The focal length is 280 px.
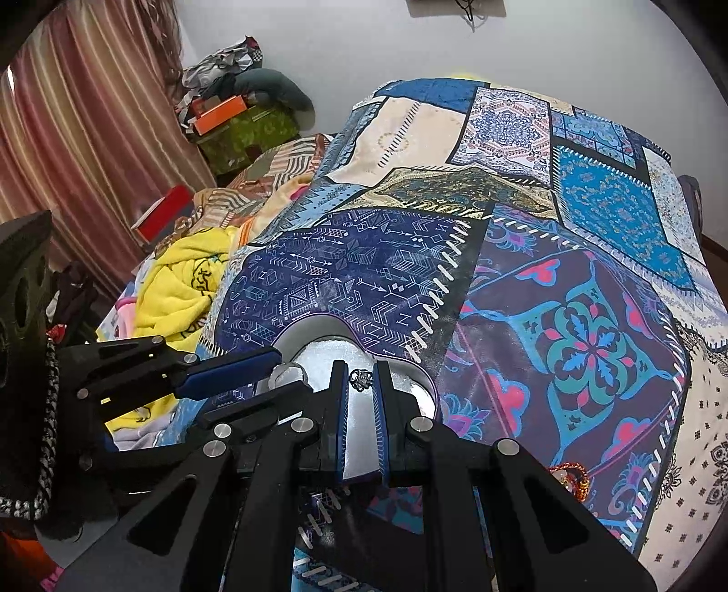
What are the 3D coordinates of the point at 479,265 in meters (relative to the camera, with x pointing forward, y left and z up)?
(0.176, -0.084, 0.024)

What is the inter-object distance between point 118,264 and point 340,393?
174.2cm

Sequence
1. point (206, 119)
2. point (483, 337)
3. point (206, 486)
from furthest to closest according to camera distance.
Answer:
1. point (206, 119)
2. point (483, 337)
3. point (206, 486)

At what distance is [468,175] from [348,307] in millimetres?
245

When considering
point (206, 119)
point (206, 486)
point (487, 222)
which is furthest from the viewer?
point (206, 119)

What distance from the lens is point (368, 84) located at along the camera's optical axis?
1.106m

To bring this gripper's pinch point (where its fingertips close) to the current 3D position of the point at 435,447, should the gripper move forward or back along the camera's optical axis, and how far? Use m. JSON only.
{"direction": "back", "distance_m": 0.062}

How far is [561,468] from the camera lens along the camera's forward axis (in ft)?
0.349

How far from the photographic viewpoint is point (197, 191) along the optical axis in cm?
145.8

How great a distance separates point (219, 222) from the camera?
687mm

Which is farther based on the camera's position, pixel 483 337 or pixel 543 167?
pixel 543 167

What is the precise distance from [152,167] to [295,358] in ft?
5.912

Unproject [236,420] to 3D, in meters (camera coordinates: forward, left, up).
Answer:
(0.099, 0.048, -0.048)

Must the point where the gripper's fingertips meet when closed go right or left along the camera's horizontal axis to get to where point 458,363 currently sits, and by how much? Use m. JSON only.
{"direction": "right", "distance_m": 0.061}

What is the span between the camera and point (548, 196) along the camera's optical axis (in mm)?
263

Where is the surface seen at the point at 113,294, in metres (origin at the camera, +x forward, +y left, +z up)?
(1.220, 1.438, 0.039)

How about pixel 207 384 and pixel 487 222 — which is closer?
pixel 207 384

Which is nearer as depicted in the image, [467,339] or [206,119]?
[467,339]

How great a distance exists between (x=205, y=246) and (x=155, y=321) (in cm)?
15.3

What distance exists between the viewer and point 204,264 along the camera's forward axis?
1.361 ft

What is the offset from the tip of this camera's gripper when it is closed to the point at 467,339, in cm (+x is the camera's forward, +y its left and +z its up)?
(3.1, -6.7, 1.4)

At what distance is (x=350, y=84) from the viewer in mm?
1139

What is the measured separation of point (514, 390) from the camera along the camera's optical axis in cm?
13.6

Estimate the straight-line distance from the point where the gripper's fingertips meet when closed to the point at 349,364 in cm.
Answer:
2.6

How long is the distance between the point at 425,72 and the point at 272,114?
0.851 m

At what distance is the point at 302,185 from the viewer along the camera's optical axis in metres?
0.547

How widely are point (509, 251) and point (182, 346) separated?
42.1cm
